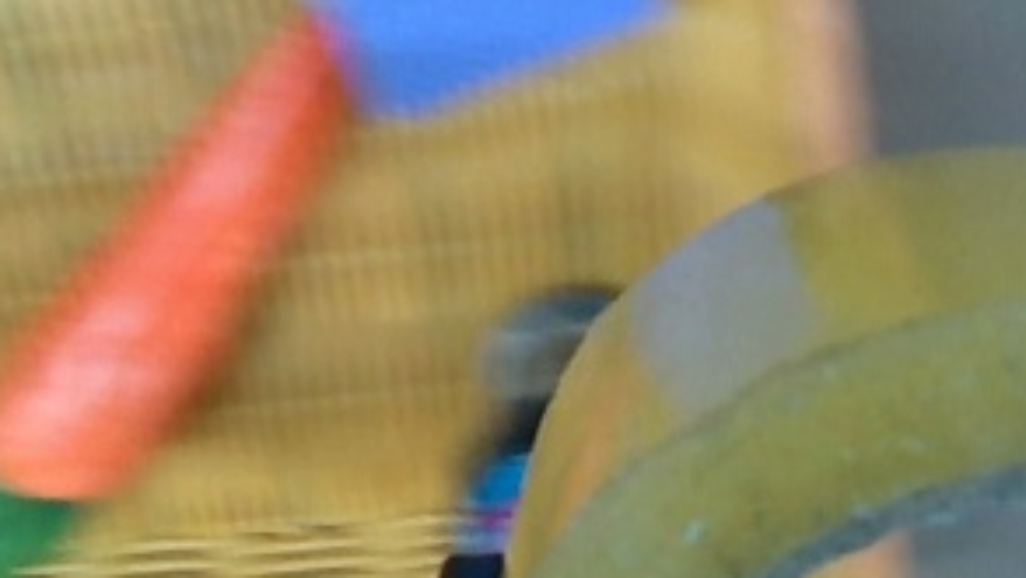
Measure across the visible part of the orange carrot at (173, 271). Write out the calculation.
Actual size ≈ 3.4 cm
Edge pixels: (123, 229), (235, 324)
Apparent size = √((235 - 123)² + (324 - 229)²) = 147 px
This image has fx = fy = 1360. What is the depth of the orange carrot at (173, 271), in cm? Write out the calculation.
Distance = focal length × actual size / apparent size = 1360 × 3.4 / 147 = 31.5 cm
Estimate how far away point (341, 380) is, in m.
0.356
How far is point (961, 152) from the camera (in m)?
0.154
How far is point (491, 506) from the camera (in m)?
0.275
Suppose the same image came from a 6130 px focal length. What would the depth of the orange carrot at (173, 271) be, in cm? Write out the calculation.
Distance = focal length × actual size / apparent size = 6130 × 3.4 / 147 = 141.8 cm
